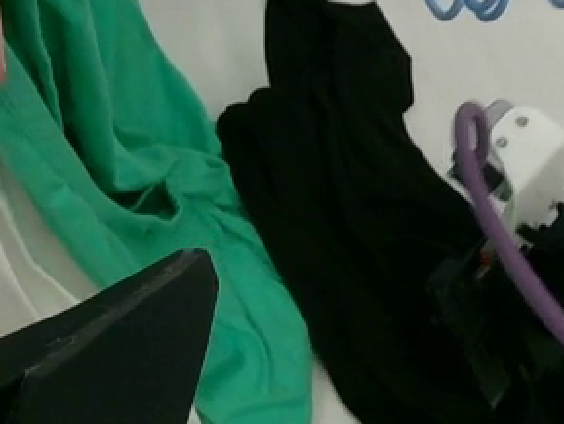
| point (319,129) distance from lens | 52.5 cm |
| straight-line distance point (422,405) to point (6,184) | 28.3 cm |
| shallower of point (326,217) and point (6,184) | point (6,184) |
